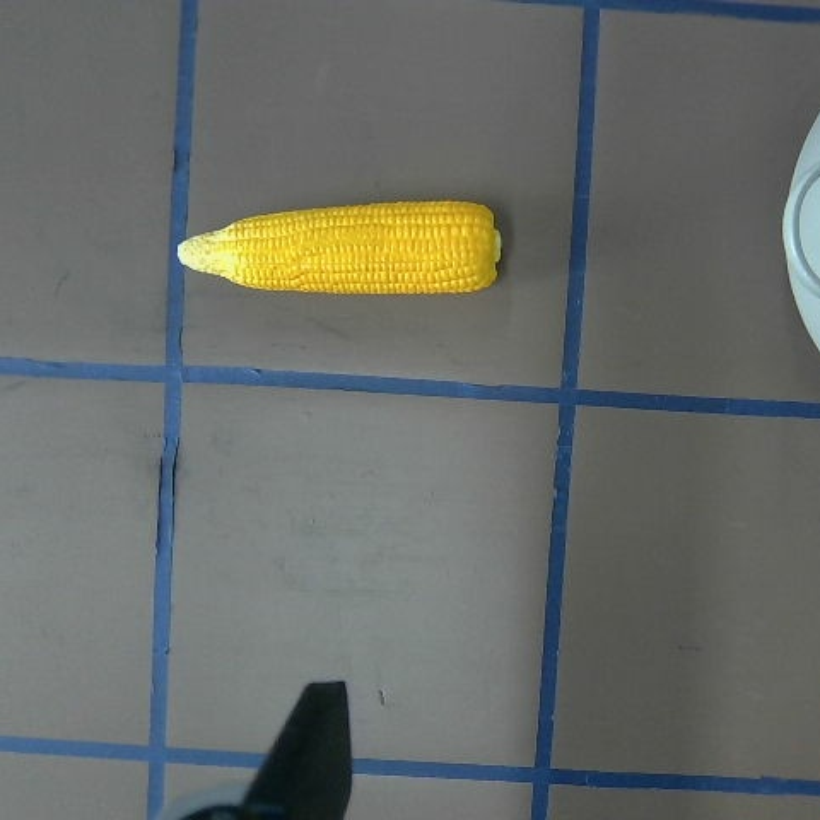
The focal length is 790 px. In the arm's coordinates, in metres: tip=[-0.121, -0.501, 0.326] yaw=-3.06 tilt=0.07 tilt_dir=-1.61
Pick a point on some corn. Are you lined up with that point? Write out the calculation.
Corn: pixel (347, 250)
Spot straight below the gripper: (538, 487)
Offset right in the image ~ -0.105 m
Offset up in the image ~ 0.138 m
Image right, in the arm's axes = (cos(yaw), sin(yaw)) = (cos(-3.06), sin(-3.06)) = (-0.997, -0.082)
Image up, in the arm's axes = (-sin(yaw), cos(yaw)) = (0.082, -0.997)
Move = offset right * image right + offset up * image up = -0.105 * (-0.997, -0.082) + 0.138 * (0.082, -0.997) = (0.116, -0.129) m
Target = tip + move = (-0.121, -0.501) + (0.116, -0.129) = (-0.005, -0.630) m
Length of the move = sqrt(0.116**2 + (-0.129)**2) = 0.173 m
Lined up (within 0.02 m)? 0.173 >= 0.02, so no
